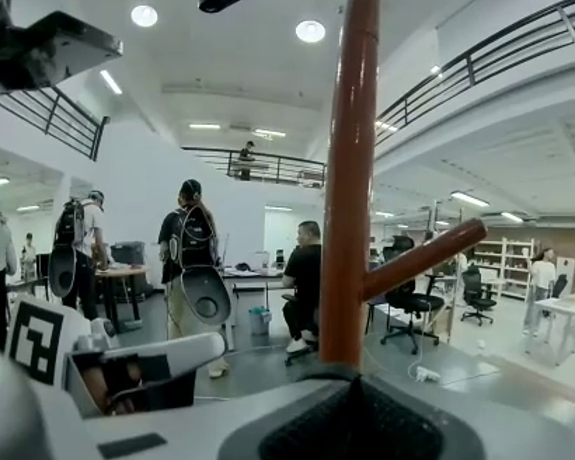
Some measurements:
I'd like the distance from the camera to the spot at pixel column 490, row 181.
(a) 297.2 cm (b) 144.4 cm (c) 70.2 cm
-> a
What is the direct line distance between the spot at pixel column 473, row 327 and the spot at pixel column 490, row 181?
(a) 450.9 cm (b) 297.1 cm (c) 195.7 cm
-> b
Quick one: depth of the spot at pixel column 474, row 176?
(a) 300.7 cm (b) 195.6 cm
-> a
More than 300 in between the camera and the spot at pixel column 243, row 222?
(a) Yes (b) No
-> b
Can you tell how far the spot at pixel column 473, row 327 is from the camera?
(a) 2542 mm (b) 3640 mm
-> a
